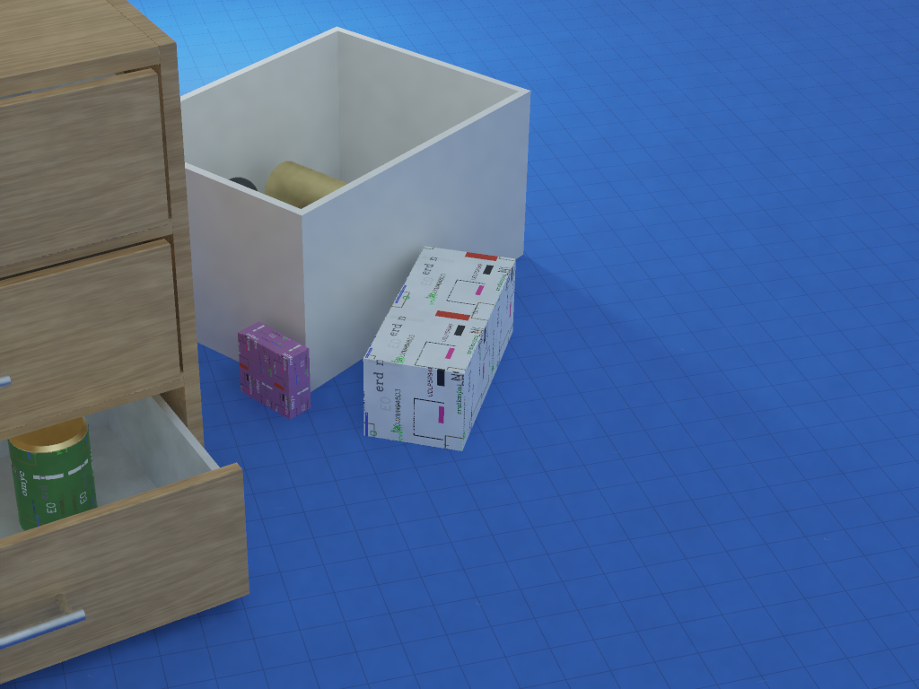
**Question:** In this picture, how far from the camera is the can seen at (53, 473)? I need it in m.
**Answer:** approximately 1.64 m

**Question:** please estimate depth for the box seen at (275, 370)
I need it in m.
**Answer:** approximately 1.88 m

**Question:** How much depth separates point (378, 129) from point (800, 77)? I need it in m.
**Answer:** approximately 0.42 m

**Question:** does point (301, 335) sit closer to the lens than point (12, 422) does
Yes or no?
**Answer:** no

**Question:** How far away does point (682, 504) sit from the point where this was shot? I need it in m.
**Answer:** approximately 1.78 m

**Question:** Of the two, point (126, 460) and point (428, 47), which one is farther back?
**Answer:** point (428, 47)

